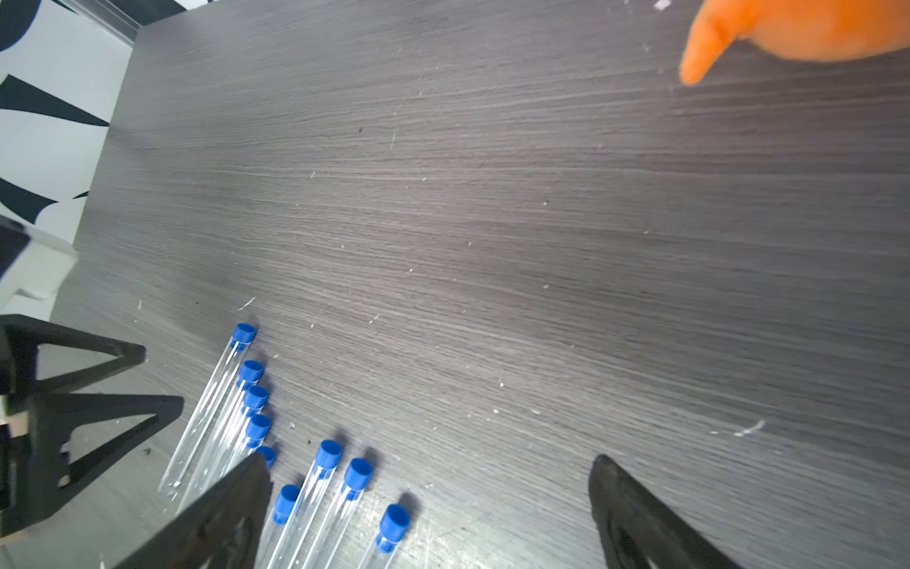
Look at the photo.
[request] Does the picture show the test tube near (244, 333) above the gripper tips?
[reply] yes
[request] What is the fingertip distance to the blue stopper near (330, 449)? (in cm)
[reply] 15.4
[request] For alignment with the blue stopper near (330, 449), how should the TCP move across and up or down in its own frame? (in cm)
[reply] 7.6 left, 10.2 down
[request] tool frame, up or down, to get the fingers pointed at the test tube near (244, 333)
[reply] down
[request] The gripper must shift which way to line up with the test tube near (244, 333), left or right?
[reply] left
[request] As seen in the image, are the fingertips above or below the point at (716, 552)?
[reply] above
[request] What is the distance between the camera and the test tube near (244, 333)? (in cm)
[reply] 27.8
